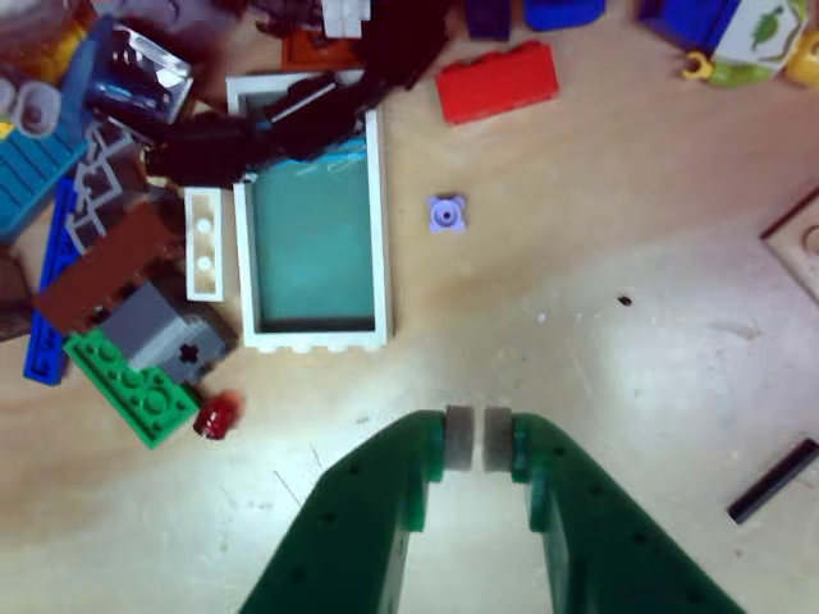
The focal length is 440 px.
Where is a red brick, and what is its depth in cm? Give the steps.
Pixel: (498, 81)
Edge pixels: (440, 98), (554, 65)
Size in pixels = √((554 − 440)² + (98 − 65)²) = 119 px
Physical size ≈ 2.2 cm
Distance = focal length × physical size ÷ size in pixels = 440 × 2.2 ÷ 119 = 8.1 cm
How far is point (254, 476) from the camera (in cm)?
10.3
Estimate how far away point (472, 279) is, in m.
0.094
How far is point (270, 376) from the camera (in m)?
0.101
